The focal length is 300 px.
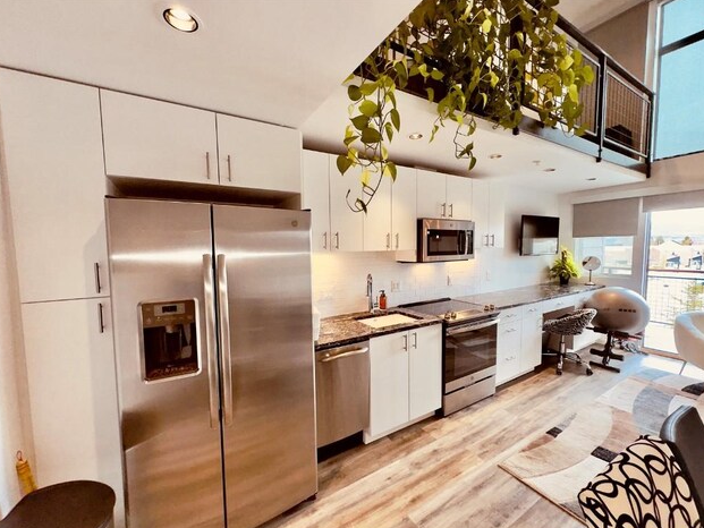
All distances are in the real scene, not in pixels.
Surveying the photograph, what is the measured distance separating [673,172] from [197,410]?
18.8 ft

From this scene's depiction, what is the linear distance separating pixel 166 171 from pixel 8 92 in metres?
0.60

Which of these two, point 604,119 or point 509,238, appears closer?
point 604,119

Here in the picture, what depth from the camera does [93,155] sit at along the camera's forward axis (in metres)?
1.40

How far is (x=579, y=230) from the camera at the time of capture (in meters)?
4.97

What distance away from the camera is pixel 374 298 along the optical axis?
10.0 feet

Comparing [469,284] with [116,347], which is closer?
[116,347]

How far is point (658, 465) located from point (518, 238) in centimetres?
399

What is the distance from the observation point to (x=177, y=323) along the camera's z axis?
1434 mm

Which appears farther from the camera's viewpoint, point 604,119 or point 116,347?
point 604,119

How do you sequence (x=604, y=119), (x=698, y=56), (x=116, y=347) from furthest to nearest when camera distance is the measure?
(x=698, y=56), (x=604, y=119), (x=116, y=347)

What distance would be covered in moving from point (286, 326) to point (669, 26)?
6.66m

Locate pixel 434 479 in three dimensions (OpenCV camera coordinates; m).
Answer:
(0.59, 1.52, 2.06)

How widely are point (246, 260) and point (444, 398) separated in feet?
7.39

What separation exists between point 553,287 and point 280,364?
4503 millimetres

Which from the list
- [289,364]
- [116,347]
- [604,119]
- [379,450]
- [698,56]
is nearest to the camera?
[116,347]

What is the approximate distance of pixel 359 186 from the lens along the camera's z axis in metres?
2.52

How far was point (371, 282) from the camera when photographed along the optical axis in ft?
9.78

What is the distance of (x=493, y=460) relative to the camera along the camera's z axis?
2.23 m

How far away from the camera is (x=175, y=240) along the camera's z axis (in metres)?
1.40

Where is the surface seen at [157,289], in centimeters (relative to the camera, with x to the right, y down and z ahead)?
(-90, 12, 138)

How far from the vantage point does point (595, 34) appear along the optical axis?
16.2 ft

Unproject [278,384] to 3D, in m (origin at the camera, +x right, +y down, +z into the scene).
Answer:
(-0.42, 0.69, 1.69)
